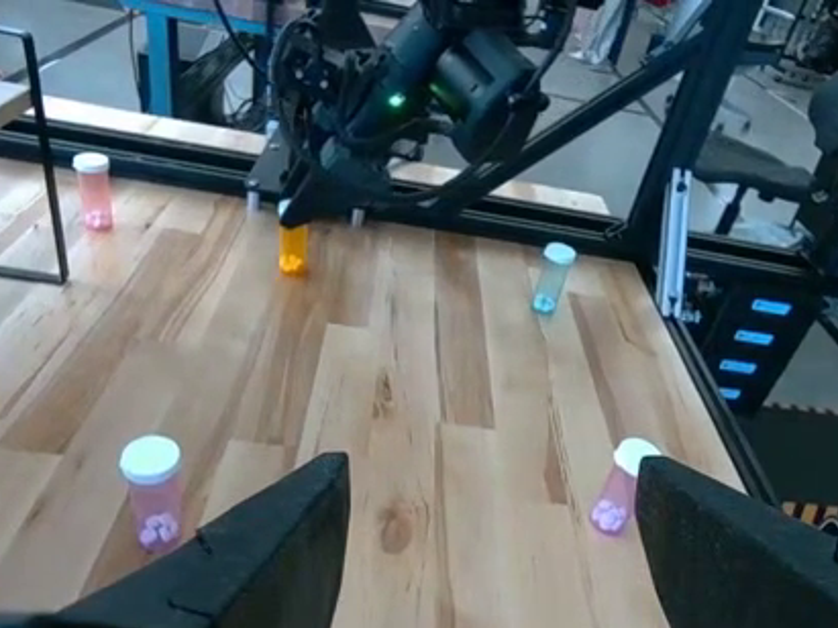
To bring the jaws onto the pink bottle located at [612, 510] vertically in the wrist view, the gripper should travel 17 cm down.
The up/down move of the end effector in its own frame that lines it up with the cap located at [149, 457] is 9 cm down.
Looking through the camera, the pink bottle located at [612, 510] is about 41 cm away.
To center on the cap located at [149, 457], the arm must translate left.
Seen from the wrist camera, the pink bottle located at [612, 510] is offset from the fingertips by 9 cm right.
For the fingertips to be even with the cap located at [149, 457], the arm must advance 19 cm.
